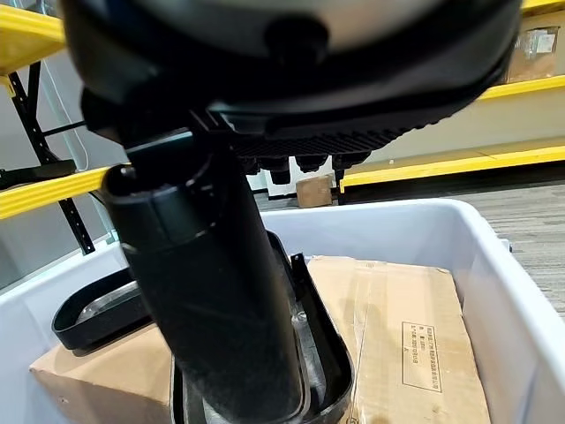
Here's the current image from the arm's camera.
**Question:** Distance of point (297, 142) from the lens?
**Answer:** 6.8 cm

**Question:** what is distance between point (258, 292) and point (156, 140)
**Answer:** 4.2 cm

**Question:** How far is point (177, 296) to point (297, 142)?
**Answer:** 4.7 cm

